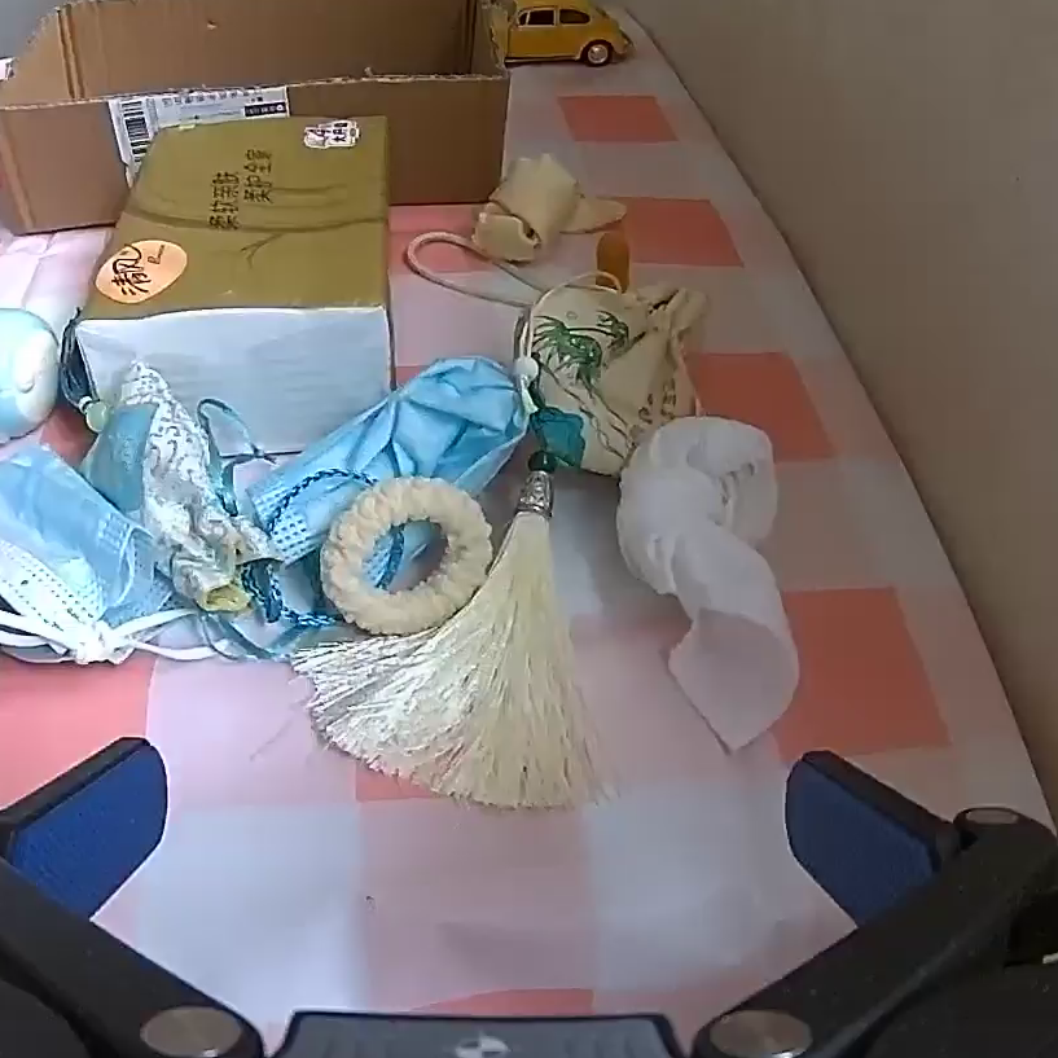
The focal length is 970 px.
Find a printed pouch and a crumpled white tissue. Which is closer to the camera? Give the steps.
Printed pouch: pixel (610, 367), depth ≈ 29.4 cm
Crumpled white tissue: pixel (702, 535), depth ≈ 25.3 cm
Comparison: 25.3 < 29.4
Closer to the camera: crumpled white tissue
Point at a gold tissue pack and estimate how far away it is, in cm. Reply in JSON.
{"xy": [253, 250], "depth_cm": 28.6}
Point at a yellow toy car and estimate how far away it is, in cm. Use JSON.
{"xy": [565, 26], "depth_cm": 51.5}
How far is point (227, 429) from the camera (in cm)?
29.7
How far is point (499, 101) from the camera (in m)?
0.378
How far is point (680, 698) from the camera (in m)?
0.256
